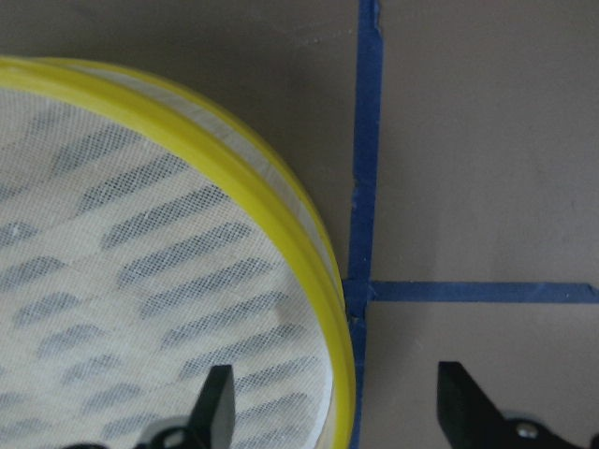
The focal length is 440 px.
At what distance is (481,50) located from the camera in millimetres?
160

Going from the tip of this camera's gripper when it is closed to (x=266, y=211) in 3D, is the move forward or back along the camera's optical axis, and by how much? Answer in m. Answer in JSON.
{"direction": "back", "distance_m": 0.041}

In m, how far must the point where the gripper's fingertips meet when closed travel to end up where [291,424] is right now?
0.037

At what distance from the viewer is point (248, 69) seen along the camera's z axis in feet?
0.539

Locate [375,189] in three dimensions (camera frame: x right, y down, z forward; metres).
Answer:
(0.030, -0.014, 0.178)

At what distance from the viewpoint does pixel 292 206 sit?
0.425 ft

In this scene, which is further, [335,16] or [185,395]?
[185,395]

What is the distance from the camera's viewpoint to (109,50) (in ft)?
0.535

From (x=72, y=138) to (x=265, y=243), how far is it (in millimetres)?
74

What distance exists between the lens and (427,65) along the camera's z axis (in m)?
0.162

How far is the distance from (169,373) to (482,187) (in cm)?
14.8

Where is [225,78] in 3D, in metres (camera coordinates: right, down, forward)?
(-0.029, -0.056, 0.165)

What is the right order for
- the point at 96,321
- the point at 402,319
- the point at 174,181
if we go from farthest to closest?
the point at 402,319, the point at 96,321, the point at 174,181

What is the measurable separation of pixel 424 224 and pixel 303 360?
2.94 inches

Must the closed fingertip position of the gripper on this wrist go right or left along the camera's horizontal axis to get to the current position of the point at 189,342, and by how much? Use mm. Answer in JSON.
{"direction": "left", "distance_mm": 56}

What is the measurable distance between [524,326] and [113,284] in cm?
17.6

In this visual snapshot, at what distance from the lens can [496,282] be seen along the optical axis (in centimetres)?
19.0

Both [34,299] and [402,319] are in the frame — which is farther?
[402,319]

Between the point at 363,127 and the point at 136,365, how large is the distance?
0.132 metres

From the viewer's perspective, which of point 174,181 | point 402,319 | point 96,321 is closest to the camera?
point 174,181

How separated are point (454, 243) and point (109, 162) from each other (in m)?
0.138

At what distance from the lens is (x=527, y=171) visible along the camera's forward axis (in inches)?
6.84

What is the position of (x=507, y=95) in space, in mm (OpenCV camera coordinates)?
(78, -49, 165)

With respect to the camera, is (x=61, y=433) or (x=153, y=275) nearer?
(x=153, y=275)

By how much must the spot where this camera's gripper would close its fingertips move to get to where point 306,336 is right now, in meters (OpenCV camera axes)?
(-0.010, -0.014, 0.010)

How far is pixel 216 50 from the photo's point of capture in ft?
0.533

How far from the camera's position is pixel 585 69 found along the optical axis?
0.529ft
